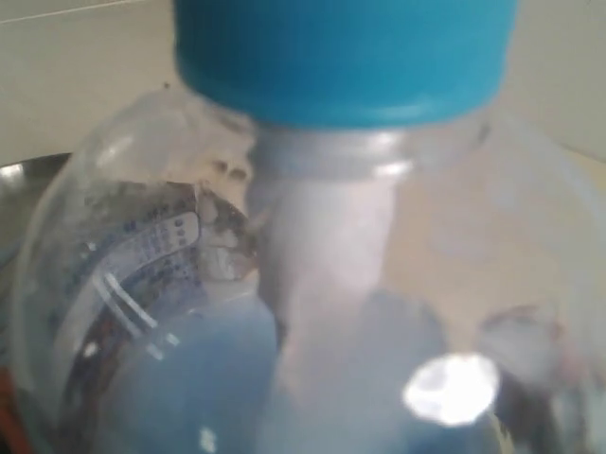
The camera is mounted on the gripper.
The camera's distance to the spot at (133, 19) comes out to 0.72 m.
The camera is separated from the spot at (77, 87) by 0.52 m.
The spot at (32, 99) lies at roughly 0.49 m from the camera.
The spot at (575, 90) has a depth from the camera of 0.41 m.
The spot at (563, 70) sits 0.41 m from the camera.
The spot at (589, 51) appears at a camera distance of 0.39 m.
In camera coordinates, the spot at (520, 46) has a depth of 0.43 m.
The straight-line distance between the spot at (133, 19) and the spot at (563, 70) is 0.60 m.
